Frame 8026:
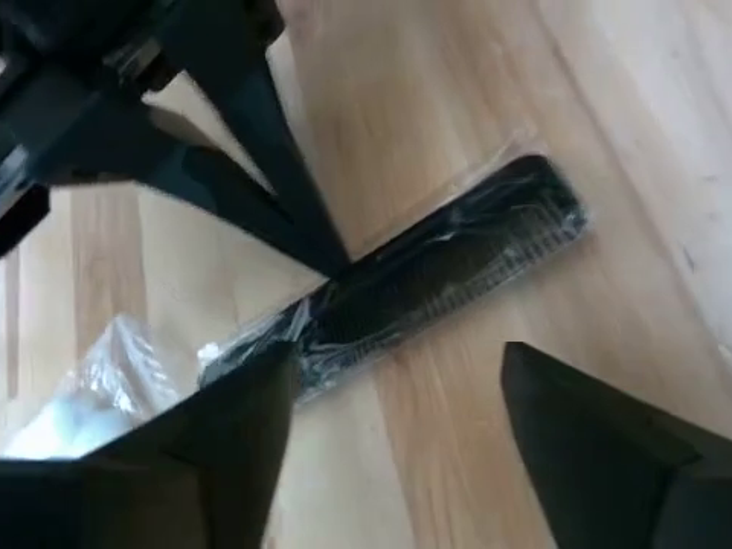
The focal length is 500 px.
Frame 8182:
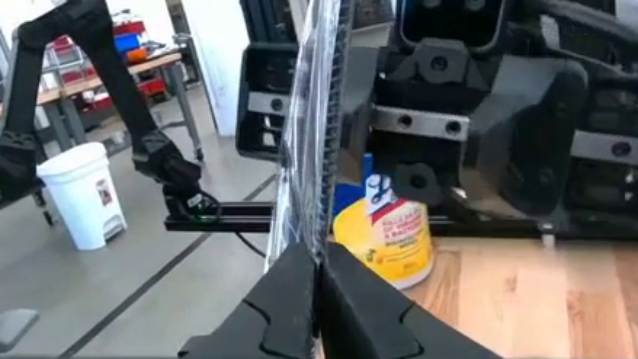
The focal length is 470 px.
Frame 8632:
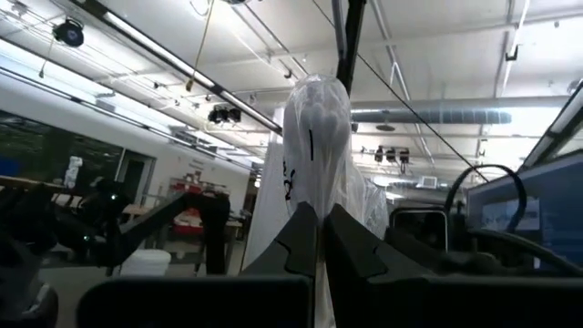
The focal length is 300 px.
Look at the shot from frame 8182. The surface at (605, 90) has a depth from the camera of 200 mm.
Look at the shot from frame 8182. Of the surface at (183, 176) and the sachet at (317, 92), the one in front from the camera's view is the sachet at (317, 92).
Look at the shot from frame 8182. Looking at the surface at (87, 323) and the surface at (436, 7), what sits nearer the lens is the surface at (436, 7).
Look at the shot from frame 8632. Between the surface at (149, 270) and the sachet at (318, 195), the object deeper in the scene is the surface at (149, 270).
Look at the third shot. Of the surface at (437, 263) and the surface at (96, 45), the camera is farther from the surface at (96, 45).
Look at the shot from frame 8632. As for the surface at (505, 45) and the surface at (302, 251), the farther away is the surface at (505, 45).
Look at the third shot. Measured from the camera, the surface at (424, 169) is 5349 mm away.
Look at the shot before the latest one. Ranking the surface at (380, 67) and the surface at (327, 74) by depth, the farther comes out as the surface at (380, 67).
